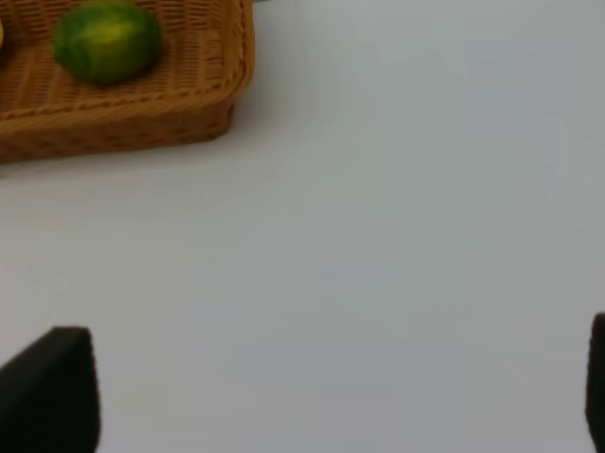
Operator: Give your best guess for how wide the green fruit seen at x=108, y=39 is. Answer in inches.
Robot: 3.2 inches
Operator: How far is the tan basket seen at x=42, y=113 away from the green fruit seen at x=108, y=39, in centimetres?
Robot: 8.4 centimetres
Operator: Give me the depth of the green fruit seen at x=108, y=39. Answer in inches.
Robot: 21.5 inches
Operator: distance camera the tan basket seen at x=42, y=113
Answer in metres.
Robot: 0.496 metres
